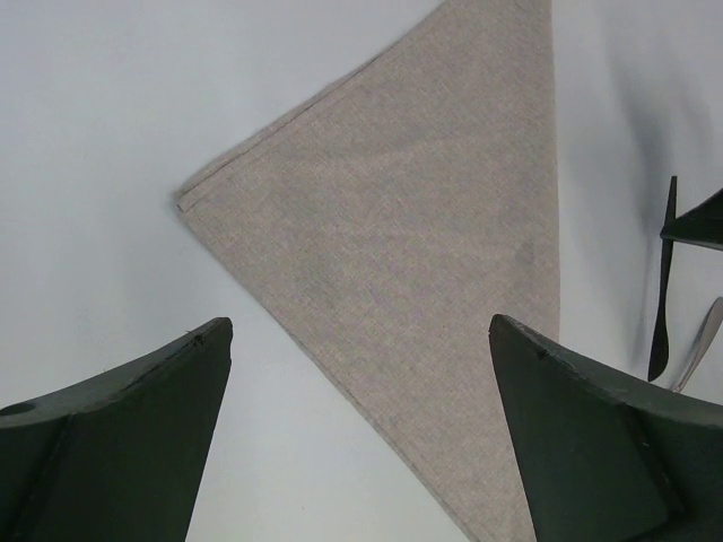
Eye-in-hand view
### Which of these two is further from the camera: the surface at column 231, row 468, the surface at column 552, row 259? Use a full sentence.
Between the surface at column 231, row 468 and the surface at column 552, row 259, the one lying at greater depth is the surface at column 552, row 259.

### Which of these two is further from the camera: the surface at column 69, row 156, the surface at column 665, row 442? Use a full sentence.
Between the surface at column 69, row 156 and the surface at column 665, row 442, the one lying at greater depth is the surface at column 69, row 156.

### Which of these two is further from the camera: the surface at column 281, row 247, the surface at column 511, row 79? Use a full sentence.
Between the surface at column 281, row 247 and the surface at column 511, row 79, the one lying at greater depth is the surface at column 511, row 79.

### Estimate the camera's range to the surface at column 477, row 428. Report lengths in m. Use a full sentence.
In this image, the depth of the surface at column 477, row 428 is roughly 0.399 metres.

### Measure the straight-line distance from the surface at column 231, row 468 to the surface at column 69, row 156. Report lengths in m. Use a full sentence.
The surface at column 69, row 156 lies at a distance from the surface at column 231, row 468 of about 0.278 metres.

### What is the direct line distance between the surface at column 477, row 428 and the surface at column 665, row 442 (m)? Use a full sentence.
The straight-line distance between the surface at column 477, row 428 and the surface at column 665, row 442 is 0.360 metres.

